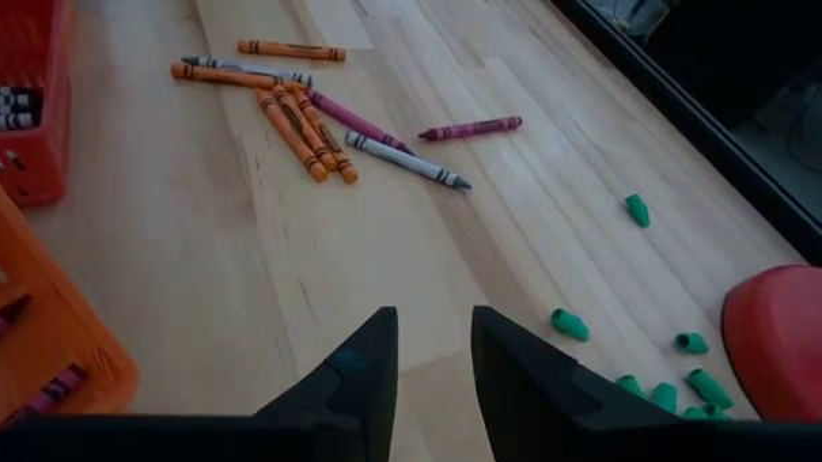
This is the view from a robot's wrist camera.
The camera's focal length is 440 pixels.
- Left or right of the gripper: the loose crayons near (309, 132)?
- left
- Estimate how far from the lens the loose crayons near (309, 132) is. (in cm)
- ~29.2 cm
- To have my jaws aim straight at the loose crayons near (309, 132), which way in my camera view: up or down?
- up
